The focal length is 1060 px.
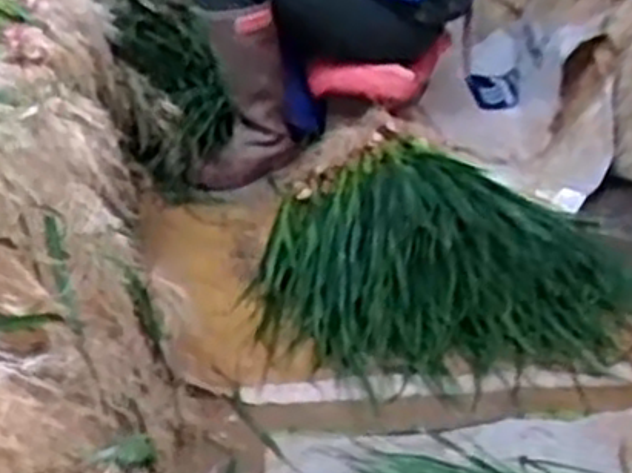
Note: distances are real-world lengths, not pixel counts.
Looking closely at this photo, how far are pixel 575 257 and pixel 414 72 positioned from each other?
0.57 meters

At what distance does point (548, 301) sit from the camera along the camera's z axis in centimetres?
153.6

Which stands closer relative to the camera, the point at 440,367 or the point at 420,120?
the point at 440,367

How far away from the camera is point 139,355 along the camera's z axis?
3.960ft

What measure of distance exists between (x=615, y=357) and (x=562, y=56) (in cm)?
86.6

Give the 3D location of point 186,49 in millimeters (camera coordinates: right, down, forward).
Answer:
(-247, -359, 2083)

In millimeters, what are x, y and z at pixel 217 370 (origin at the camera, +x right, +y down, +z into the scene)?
(-127, 174, 1392)

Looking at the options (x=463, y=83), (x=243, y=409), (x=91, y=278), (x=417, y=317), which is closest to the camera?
(x=91, y=278)

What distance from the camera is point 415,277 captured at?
153.9 cm

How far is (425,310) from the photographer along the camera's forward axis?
1527 millimetres

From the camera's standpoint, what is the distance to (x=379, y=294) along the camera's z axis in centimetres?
151.5

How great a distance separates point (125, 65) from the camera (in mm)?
1775

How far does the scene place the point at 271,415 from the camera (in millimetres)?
1370

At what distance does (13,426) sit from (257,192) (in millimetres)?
1233

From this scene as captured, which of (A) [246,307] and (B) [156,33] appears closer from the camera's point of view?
(A) [246,307]

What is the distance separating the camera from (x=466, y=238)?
1.54 meters

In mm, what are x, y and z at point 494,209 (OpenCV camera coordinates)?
(274, -42, 1622)

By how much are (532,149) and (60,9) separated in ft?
3.26

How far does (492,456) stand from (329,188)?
2.337 feet

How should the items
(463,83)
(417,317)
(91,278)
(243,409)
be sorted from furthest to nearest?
(463,83)
(417,317)
(243,409)
(91,278)

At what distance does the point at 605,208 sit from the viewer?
6.258ft

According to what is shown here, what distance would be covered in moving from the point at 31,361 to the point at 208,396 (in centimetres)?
54.4
